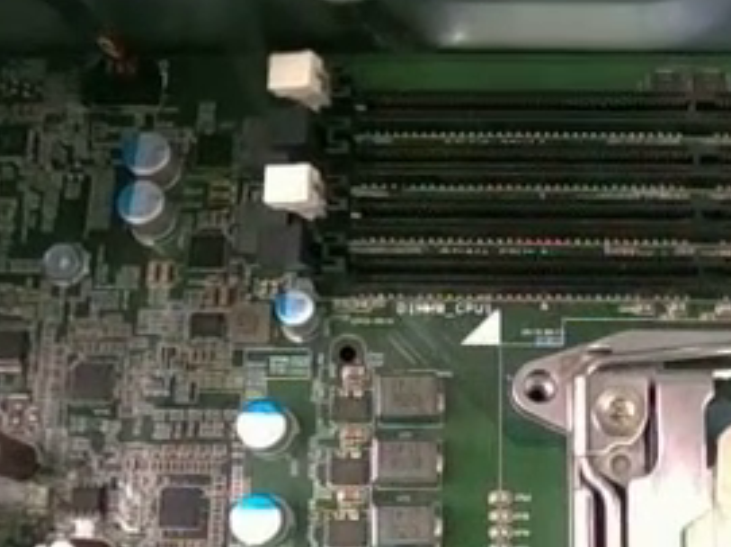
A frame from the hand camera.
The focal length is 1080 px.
Camera-to-motherboard at column 155, row 467 range?
Options: 3.2 inches | 4.7 inches | 7.0 inches
=> 7.0 inches
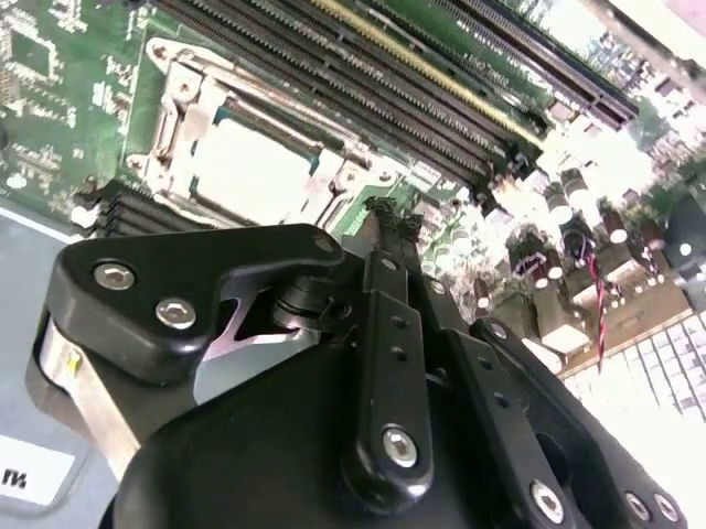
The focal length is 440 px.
Camera-to-spot at column 681, row 233 range?
Options: 56.3 inches | 13.6 inches | 27.7 inches | 6.7 inches
=> 6.7 inches
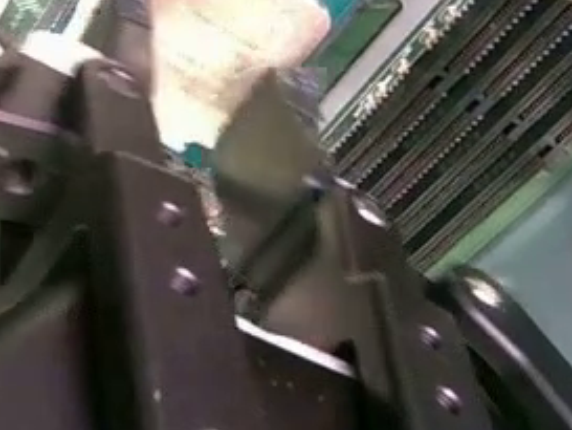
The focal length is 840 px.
Camera-to-spot at column 292, row 399 range?
Options: 3.4 inches | 6.3 inches
=> 3.4 inches
